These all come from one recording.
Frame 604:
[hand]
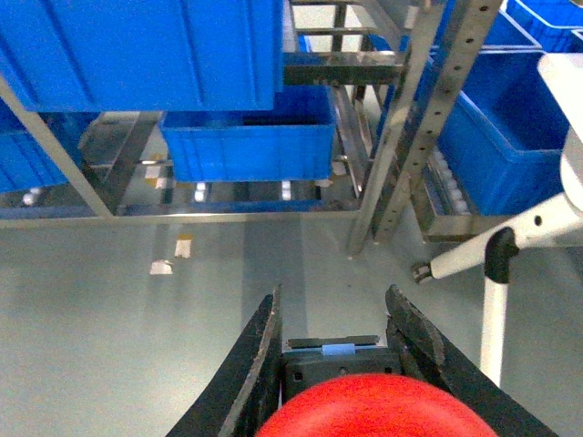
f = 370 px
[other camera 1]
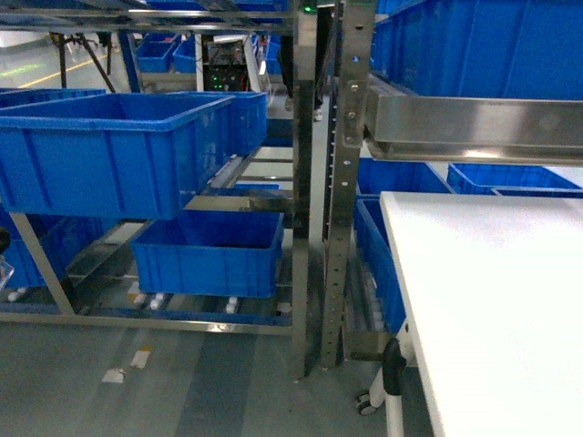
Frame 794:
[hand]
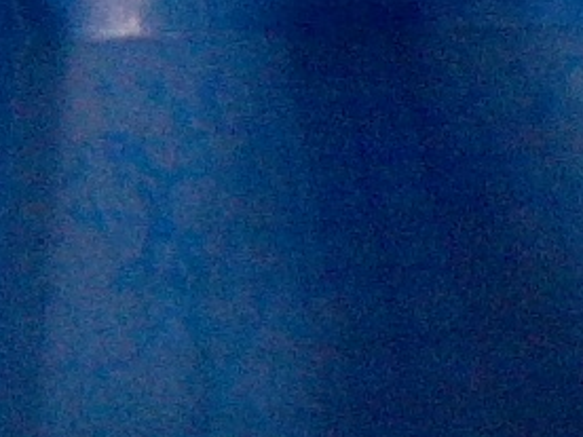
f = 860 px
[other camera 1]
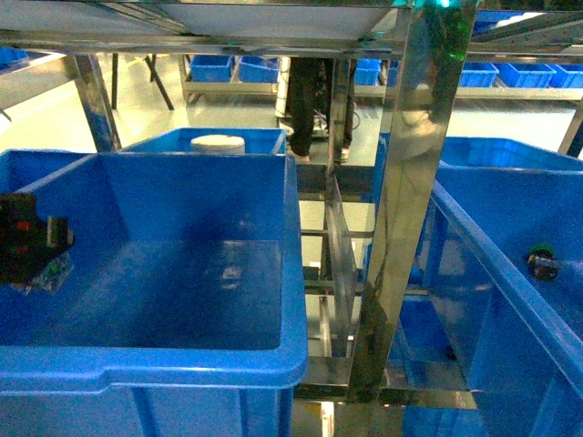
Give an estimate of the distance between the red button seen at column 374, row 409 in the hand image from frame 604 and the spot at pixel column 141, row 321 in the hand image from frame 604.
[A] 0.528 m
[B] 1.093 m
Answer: [B] 1.093 m
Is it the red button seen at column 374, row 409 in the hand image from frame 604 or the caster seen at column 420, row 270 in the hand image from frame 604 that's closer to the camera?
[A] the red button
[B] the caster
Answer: [A] the red button
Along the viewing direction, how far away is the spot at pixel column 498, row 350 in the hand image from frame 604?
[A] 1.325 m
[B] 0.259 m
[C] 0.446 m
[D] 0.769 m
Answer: [D] 0.769 m
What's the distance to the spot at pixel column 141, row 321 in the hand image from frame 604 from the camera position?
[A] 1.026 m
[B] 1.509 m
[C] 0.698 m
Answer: [A] 1.026 m
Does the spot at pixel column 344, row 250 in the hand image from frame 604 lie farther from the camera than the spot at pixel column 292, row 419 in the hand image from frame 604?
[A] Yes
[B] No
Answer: [A] Yes
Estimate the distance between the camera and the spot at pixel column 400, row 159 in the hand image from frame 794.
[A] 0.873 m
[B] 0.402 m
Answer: [B] 0.402 m
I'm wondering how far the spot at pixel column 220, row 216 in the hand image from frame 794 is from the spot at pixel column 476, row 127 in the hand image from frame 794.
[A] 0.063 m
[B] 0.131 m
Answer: [B] 0.131 m
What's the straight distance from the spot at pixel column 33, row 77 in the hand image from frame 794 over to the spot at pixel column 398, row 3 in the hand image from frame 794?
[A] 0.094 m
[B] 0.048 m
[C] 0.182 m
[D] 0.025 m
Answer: [C] 0.182 m
